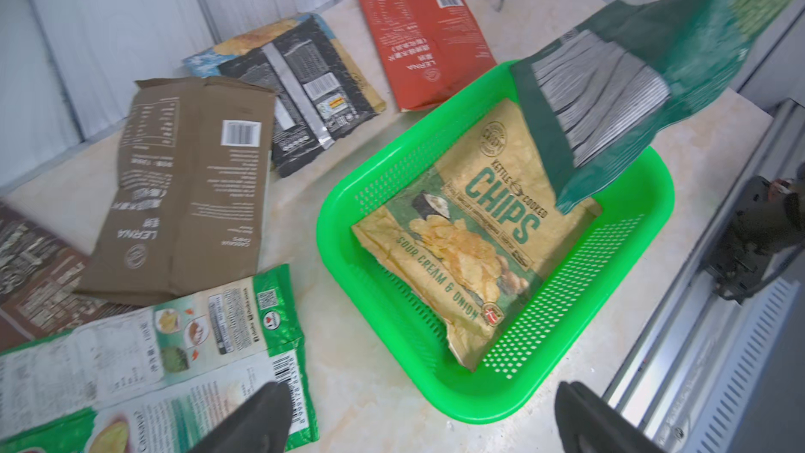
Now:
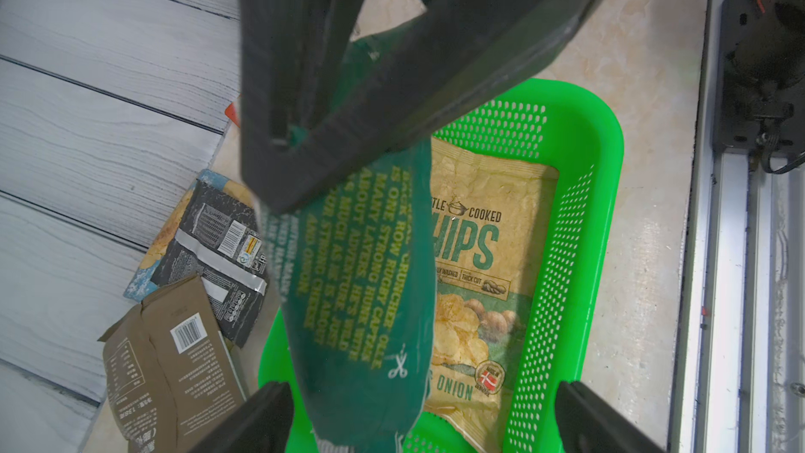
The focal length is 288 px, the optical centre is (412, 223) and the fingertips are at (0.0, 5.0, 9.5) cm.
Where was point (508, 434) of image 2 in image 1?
[486, 359]
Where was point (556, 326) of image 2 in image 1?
[558, 314]
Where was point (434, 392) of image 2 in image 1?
[449, 300]
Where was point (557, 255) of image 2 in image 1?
[577, 265]
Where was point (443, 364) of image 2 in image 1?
[463, 286]
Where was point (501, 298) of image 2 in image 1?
[523, 268]
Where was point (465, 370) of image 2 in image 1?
[476, 299]
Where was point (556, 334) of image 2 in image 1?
[556, 319]
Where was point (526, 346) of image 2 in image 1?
[524, 311]
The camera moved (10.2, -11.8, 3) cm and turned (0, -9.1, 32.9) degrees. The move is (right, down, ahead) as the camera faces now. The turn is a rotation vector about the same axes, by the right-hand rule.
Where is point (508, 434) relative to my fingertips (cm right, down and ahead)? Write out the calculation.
Same point in image 1: (486, 359)
Lens distortion: small
Corrected for the turn = (486, 359) rotated by (0, 9.1, -32.9) degrees = (604, 289)
Shift in y = 289 - 434 = -145 px
Pixels from centre = 289 - 223 = 66 px
Depth = (focal length × move down - pixels from centre × move ahead) / shift = (288 × (-11.8) - 66 × 3) / (-145) = (-3398.4 - 198) / (-145) = -3596.4 / (-145) = 24.8 cm
Right of the camera ≈ 8.2 cm
Down from the camera ≈ 17.0 cm
From the fingertips = (right, down, depth) - fingertips = (8.2, 17.0, 24.8) - (0.0, 5.0, 9.5) = (8.2, 12.0, 15.3) cm
Between the fingers? no
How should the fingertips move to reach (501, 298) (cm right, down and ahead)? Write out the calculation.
Same point in image 1: (523, 268)
Lens distortion: small
Corrected for the turn = (523, 268) rotated by (0, 9.1, -32.9) degrees = (585, 185)
Shift in y = 185 - 298 = -113 px
Pixels from centre = 185 - 223 = -38 px
Depth = (focal length × move down - pixels from centre × move ahead) / shift = (288 × (-11.8) - (-38) × 3) / (-113) = (-3398.4 - (-114)) / (-113) = -3284.4 / (-113) = 29.1 cm
Right of the camera ≈ 8.9 cm
Down from the camera ≈ 7.0 cm
From the fingertips = (right, down, depth) - fingertips = (8.9, 7.0, 29.1) - (0.0, 5.0, 9.5) = (8.9, 2.0, 19.6) cm
Between the fingers? no
